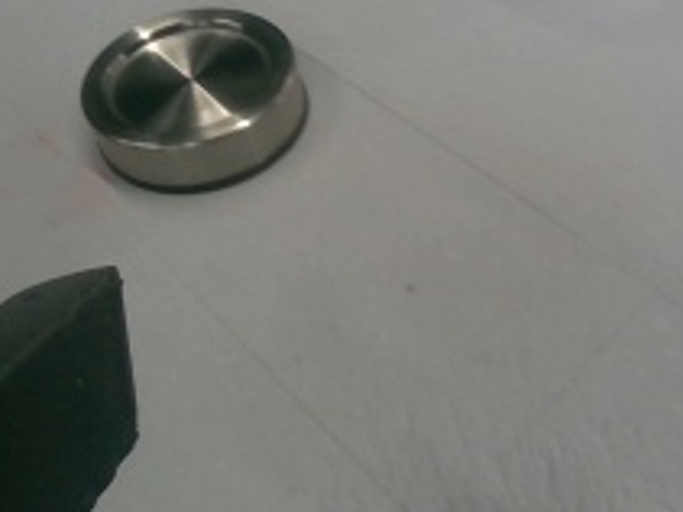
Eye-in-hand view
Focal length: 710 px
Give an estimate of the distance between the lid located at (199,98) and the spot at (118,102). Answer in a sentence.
The distance from the lid located at (199,98) to the spot at (118,102) is 3 cm.
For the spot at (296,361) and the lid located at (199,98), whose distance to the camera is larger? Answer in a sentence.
Of the spot at (296,361) and the lid located at (199,98), the one with the larger depth is the lid located at (199,98).
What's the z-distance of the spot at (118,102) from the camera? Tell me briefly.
The depth of the spot at (118,102) is 24 cm.
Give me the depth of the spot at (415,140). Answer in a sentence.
Along the camera's viewing axis, the spot at (415,140) is 24 cm out.
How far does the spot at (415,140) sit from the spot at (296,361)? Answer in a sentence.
As the crow flies, the spot at (296,361) to the spot at (415,140) is 9 cm.
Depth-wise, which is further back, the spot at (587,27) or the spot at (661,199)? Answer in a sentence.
Comparing the spot at (587,27) with the spot at (661,199), the object at greater depth is the spot at (587,27).
